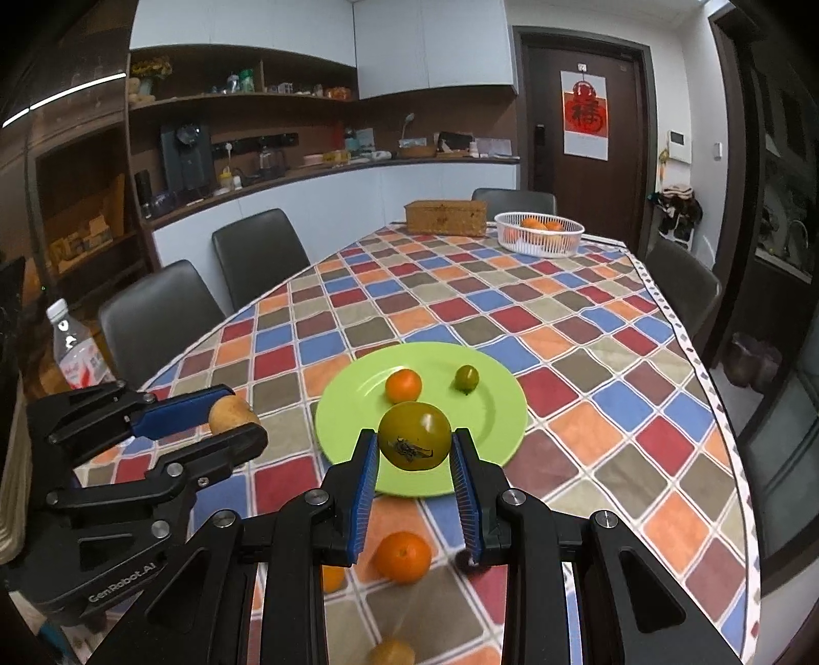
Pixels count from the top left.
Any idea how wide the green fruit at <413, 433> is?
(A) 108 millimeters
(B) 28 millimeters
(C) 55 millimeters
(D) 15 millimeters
B
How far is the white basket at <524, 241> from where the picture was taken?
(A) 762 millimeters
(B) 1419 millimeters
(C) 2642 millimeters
A
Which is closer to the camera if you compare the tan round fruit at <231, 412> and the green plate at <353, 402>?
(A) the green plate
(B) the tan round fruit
B
